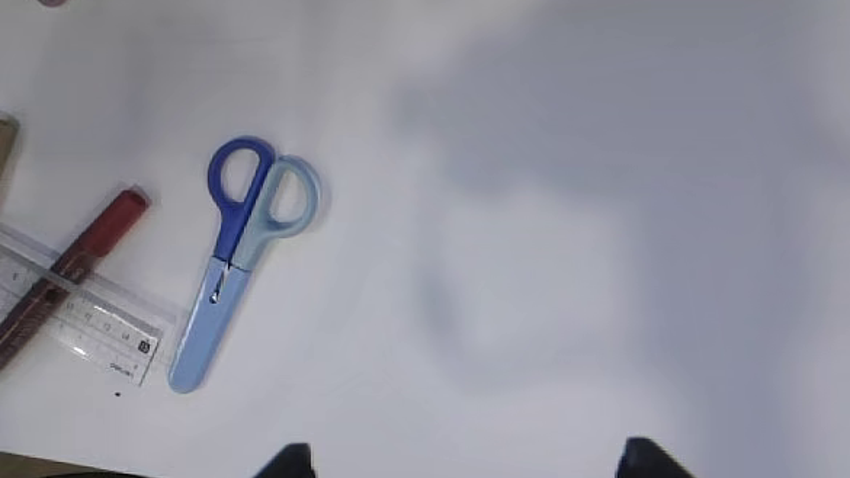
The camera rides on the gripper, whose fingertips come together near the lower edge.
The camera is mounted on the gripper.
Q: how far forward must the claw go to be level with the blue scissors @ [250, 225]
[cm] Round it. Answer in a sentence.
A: Only counting the approach direction, the blue scissors @ [250, 225] is forward of the fingertip plane by 21 cm.
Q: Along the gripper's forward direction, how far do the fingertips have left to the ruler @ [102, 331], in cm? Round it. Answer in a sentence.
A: The approach-axis offset between the TCP and the ruler @ [102, 331] is 21 cm.
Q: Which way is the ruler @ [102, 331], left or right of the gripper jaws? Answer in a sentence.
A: Relative to the end effector, the ruler @ [102, 331] falls on the left.
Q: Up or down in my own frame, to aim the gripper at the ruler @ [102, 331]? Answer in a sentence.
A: In the gripper's own frame, pointing straight at the ruler @ [102, 331] requires the gripper to move down.
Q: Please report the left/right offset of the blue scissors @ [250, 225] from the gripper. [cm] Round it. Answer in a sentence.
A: The off-center distance of the blue scissors @ [250, 225] from the gripper centerline is 9 cm left.
